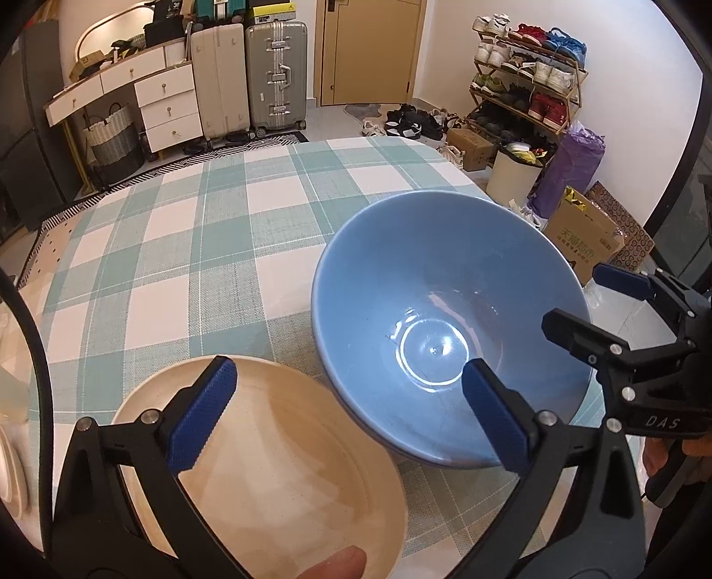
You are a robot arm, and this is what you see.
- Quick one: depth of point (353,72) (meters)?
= 1.730
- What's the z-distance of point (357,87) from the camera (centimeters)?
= 184.8
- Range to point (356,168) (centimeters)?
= 38.7
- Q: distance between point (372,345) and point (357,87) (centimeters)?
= 233.5
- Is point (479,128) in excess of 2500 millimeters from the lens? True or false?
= false
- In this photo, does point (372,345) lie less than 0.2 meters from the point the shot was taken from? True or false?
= true
